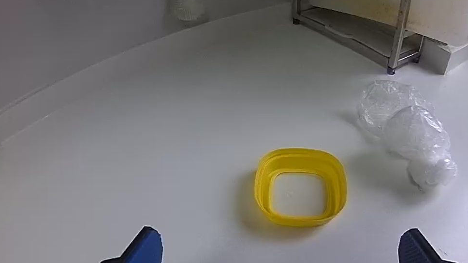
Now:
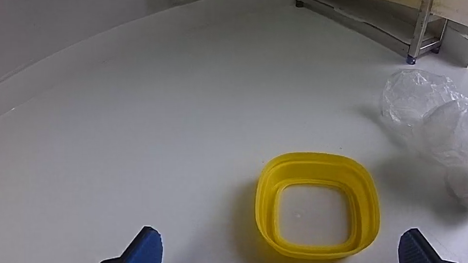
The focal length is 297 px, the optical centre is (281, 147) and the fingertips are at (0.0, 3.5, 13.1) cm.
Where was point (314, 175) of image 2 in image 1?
[300, 166]
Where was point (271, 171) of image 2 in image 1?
[267, 163]
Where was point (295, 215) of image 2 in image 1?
[285, 195]
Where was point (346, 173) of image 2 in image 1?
[325, 164]
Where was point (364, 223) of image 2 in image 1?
[336, 199]
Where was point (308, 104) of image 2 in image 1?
[299, 111]
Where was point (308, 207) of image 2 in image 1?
[295, 189]
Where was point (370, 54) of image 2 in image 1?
[356, 66]
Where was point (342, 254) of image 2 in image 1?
[320, 221]
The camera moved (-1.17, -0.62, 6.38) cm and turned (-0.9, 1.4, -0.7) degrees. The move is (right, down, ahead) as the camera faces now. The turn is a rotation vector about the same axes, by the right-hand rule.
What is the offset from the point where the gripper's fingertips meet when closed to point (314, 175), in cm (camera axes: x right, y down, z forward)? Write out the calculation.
Match in image 1: (300, 166)
Lens distortion: small
With the camera's turn undone = (300, 166) rotated by (0.9, -1.4, 0.7) degrees = (293, 161)
Parallax in x = 293 - 314 = -21 px
Pixels from centre = 293 - 281 = 12 px
Depth = (focal length * move right - pixels from centre * move ahead) / parallax = (297 * (-1.17) - 12 * 6.38) / (-21) = (-347.49 - 76.56) / (-21) = -424.05 / (-21) = 20.2 cm
Right of the camera = (x - centre x) * depth / focal length = (314 - 281) * 20.2 / 297 = 2.2 cm
Down from the camera = (y - centre y) * depth / focal length = (175 - 147) * 20.2 / 297 = 1.9 cm
Offset = (right, down, depth) - fingertips = (2.2, 1.9, 20.2) - (0.0, 3.5, 13.1) = (2.2, -1.6, 7.1) cm
Between the fingers? no
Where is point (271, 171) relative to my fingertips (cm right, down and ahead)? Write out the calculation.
Match in image 1: (267, 163)
Lens distortion: small
With the camera's turn undone = (267, 163) rotated by (0.9, -1.4, 0.7) degrees = (260, 158)
Parallax in y = 158 - 171 = -13 px
Pixels from centre = 158 - 147 = 11 px
Depth = (focal length * move down - pixels from centre * move ahead) / parallax = (297 * (-0.62) - 11 * 6.38) / (-13) = (-184.14 - 70.18) / (-13) = -254.32 / (-13) = 19.6 cm
Right of the camera = (x - centre x) * depth / focal length = (271 - 281) * 19.6 / 297 = -0.7 cm
Down from the camera = (y - centre y) * depth / focal length = (171 - 147) * 19.6 / 297 = 1.6 cm
Offset = (right, down, depth) - fingertips = (-0.7, 1.6, 19.6) - (0.0, 3.5, 13.1) = (-0.7, -1.9, 6.5) cm
Between the fingers? no
